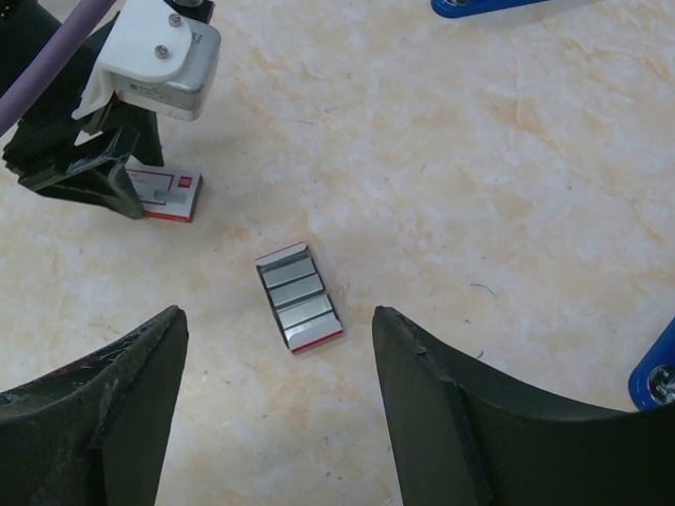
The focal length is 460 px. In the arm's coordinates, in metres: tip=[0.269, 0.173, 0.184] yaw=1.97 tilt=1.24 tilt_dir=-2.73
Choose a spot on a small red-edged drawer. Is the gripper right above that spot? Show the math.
Small red-edged drawer: pixel (315, 339)
Going straight down, the gripper lands at: (293, 377)
Gap right in the image ≈ 0.015 m
Gap up in the image ≈ 0.024 m
Image right, in the arm's axes = (cos(yaw), sin(yaw)) = (cos(1.97), sin(1.97)) = (-0.389, 0.921)
Image up, in the arm's axes = (-sin(yaw), cos(yaw)) = (-0.921, -0.389)
Move = gap right × image right + gap up × image up = 0.015 × (-0.389, 0.921) + 0.024 × (-0.921, -0.389) = (-0.028, 0.004) m
Goal = tip + move = (0.269, 0.173) + (-0.028, 0.004) = (0.241, 0.177) m
Length of the move = √((-0.028)² + 0.004²) = 0.028 m
Lined up (within 0.02 m)? 0.028 ≥ 0.02, so no
